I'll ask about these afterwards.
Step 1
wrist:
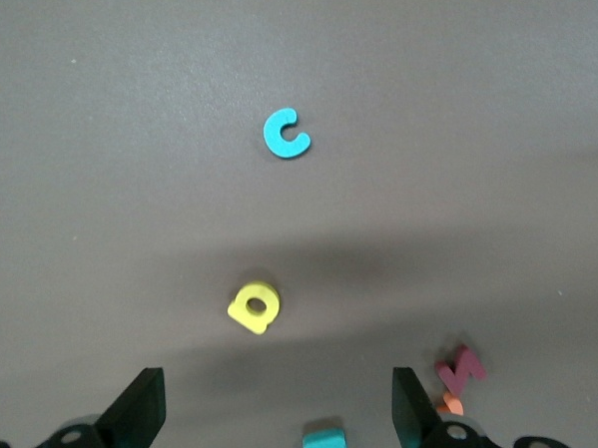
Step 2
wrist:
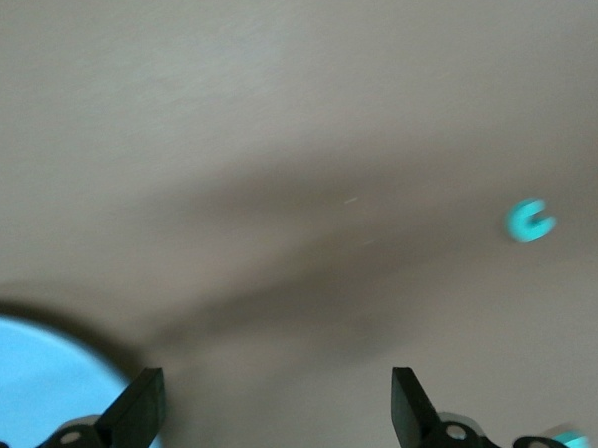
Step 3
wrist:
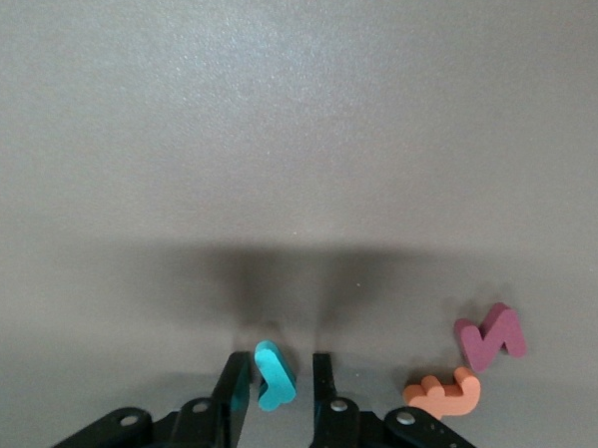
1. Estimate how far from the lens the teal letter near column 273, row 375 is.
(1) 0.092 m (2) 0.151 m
(2) 0.151 m
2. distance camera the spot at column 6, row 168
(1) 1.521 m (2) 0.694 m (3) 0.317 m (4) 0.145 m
(4) 0.145 m
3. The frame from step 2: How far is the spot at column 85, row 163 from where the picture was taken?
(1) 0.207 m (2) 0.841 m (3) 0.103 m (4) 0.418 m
(1) 0.207 m
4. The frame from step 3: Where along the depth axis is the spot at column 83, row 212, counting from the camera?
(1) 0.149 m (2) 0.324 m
(1) 0.149 m
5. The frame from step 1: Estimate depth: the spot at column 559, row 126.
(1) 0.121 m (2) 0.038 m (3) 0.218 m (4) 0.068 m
(3) 0.218 m
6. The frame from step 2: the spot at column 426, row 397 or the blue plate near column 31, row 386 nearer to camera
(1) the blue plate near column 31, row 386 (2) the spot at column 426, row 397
(2) the spot at column 426, row 397
